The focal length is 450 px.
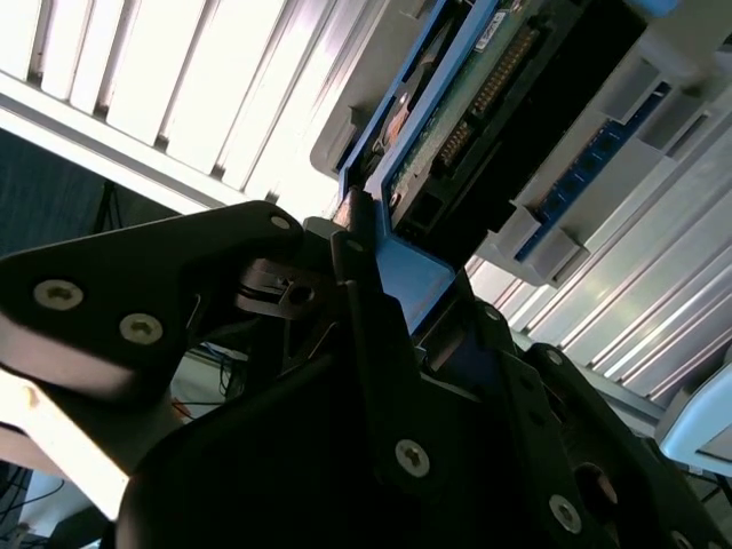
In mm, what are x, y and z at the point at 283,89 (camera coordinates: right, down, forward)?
(-51, -114, 283)

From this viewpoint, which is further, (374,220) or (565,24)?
(374,220)

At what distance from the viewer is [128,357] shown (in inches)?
2.52

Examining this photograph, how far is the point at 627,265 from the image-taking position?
0.353 m

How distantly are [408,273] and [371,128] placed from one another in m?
0.129

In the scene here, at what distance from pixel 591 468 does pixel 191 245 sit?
0.314 feet

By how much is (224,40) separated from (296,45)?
0.141 ft

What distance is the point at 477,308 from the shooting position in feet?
0.405

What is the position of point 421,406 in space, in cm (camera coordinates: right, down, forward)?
(0.9, 2.2, 7.5)

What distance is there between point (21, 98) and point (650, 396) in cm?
56.3

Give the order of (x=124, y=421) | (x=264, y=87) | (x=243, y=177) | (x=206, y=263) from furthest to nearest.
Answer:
(x=243, y=177)
(x=264, y=87)
(x=206, y=263)
(x=124, y=421)

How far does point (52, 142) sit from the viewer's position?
0.971ft

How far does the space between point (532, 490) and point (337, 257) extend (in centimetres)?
6.2

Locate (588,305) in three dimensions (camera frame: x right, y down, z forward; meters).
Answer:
(0.185, 0.028, 0.372)

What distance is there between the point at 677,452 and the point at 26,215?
1462 millimetres

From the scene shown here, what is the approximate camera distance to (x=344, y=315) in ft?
0.294

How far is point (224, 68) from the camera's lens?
27.6cm

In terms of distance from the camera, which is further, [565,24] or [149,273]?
[565,24]

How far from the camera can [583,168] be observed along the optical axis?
0.290m

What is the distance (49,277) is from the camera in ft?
0.227

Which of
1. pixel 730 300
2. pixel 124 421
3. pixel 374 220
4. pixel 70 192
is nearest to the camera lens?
pixel 124 421

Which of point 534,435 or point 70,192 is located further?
point 70,192

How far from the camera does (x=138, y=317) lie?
0.230 ft
